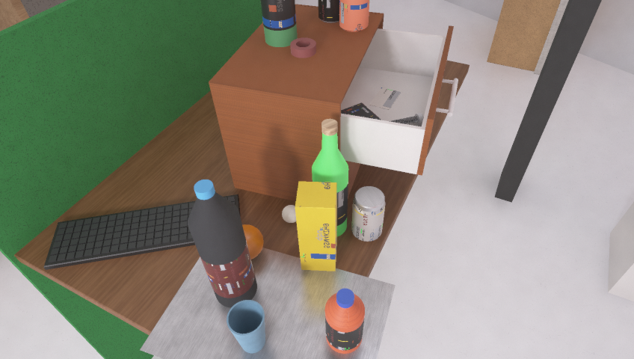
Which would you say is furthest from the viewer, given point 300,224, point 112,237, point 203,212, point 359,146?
point 112,237

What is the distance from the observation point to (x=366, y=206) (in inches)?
34.70

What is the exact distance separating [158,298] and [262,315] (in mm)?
268

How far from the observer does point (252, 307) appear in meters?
0.769

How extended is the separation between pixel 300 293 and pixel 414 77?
2.136 feet

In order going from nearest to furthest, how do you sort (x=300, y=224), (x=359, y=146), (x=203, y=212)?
1. (x=203, y=212)
2. (x=300, y=224)
3. (x=359, y=146)

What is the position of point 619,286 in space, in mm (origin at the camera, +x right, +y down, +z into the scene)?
(1205, 427, 1678)

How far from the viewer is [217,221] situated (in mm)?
686

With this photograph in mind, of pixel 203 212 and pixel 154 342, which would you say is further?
pixel 154 342

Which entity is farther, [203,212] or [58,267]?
[58,267]

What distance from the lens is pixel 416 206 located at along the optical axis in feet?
6.857

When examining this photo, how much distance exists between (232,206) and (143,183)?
51.0 cm

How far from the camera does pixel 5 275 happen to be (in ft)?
6.162

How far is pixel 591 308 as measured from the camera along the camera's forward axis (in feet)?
5.519

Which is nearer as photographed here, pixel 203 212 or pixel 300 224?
pixel 203 212

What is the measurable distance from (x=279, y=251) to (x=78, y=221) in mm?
493

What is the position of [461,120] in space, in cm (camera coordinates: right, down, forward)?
(88.0, -36.2, 256.4)

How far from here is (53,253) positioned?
946mm

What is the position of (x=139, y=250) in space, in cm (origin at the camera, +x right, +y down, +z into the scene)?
(-40.0, 15.9, 94.8)

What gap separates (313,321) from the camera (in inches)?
32.64

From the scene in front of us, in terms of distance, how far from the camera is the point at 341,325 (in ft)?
2.331

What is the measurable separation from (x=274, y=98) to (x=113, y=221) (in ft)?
1.660

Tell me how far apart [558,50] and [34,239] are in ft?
5.745
